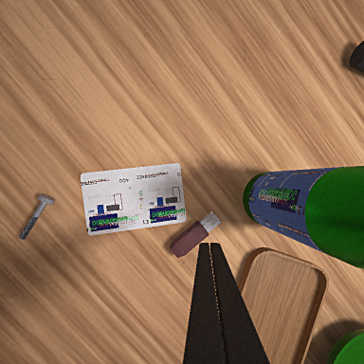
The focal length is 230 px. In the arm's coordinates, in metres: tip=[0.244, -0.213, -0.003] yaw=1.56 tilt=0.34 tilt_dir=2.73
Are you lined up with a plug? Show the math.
Plug: at (193, 235)
Going straight down, the gripper lands at: (189, 218)
Error right in the picture ≈ 0.002 m
Error up in the picture ≈ -0.012 m
Picture right, in the arm's axes = (cos(yaw), sin(yaw)) = (cos(1.56), sin(1.56)) = (0.011, 1.000)
Picture up, in the arm's axes = (-sin(yaw), cos(yaw)) = (-1.000, 0.011)
Move = error right × picture right + error up × picture up = 0.002 × (0.011, 1.000) + (-0.012) × (-1.000, 0.011) = (0.012, 0.002) m
New position = tip + move = (0.244, -0.213) + (0.012, 0.002) = (0.256, -0.211) m
Distance to move = √(0.012² + 0.002²) = 0.012 m
Lined up (within 0.02 m)? 0.012 < 0.02, so yes
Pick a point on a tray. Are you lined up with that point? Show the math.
Tray: at (283, 302)
Going straight down, the gripper lands at: (189, 218)
Error right in the picture ≈ 0.093 m
Error up in the picture ≈ -0.081 m
Picture right, in the arm's axes = (cos(yaw), sin(yaw)) = (cos(1.56), sin(1.56)) = (0.011, 1.000)
Picture up, in the arm's axes = (-sin(yaw), cos(yaw)) = (-1.000, 0.011)
Move = error right × picture right + error up × picture up = 0.093 × (0.011, 1.000) + (-0.081) × (-1.000, 0.011) = (0.082, 0.092) m
New position = tip + move = (0.244, -0.213) + (0.082, 0.092) = (0.326, -0.121) m
Distance to move = √(0.082² + 0.092²) = 0.123 m
Lined up (within 0.02 m)? 0.123 ≥ 0.02, so no
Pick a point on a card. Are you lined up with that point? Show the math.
Card: at (133, 198)
Going straight down, the gripper lands at: (189, 218)
Error right in the picture ≈ -0.050 m
Error up in the picture ≈ 0.019 m
Picture right, in the arm's axes = (cos(yaw), sin(yaw)) = (cos(1.56), sin(1.56)) = (0.011, 1.000)
Picture up, in the arm's axes = (-sin(yaw), cos(yaw)) = (-1.000, 0.011)
Move = error right × picture right + error up × picture up = -0.050 × (0.011, 1.000) + 0.019 × (-1.000, 0.011) = (-0.020, -0.050) m
New position = tip + move = (0.244, -0.213) + (-0.020, -0.050) = (0.224, -0.263) m
Distance to move = √((-0.020)² + (-0.050)²) = 0.054 m
Lined up (within 0.02 m)? 0.054 ≥ 0.02, so no
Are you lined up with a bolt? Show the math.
Bolt: at (37, 214)
Going straight down, the gripper lands at: (189, 218)
Error right in the picture ≈ -0.124 m
Error up in the picture ≈ 0.007 m
Picture right, in the arm's axes = (cos(yaw), sin(yaw)) = (cos(1.56), sin(1.56)) = (0.011, 1.000)
Picture up, in the arm's axes = (-sin(yaw), cos(yaw)) = (-1.000, 0.011)
Move = error right × picture right + error up × picture up = -0.124 × (0.011, 1.000) + 0.007 × (-1.000, 0.011) = (-0.008, -0.124) m
New position = tip + move = (0.244, -0.213) + (-0.008, -0.124) = (0.236, -0.337) m
Distance to move = √((-0.008)² + (-0.124)²) = 0.124 m
Lined up (within 0.02 m)? 0.124 ≥ 0.02, so no
